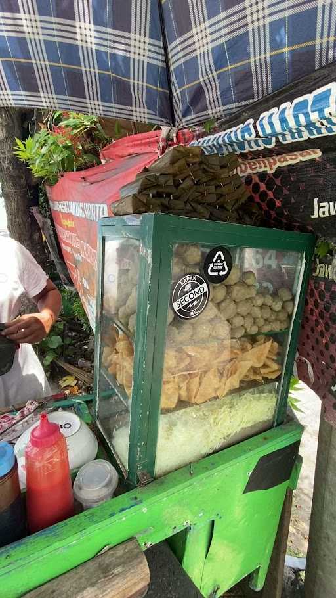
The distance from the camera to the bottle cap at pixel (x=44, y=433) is 589 mm.
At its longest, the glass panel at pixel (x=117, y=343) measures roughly 478 mm.
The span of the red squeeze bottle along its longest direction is 185 mm.
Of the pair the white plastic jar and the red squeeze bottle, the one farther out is the white plastic jar.
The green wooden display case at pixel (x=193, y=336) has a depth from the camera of 677 mm.
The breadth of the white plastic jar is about 78 mm.
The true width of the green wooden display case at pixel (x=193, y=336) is 523 mm.
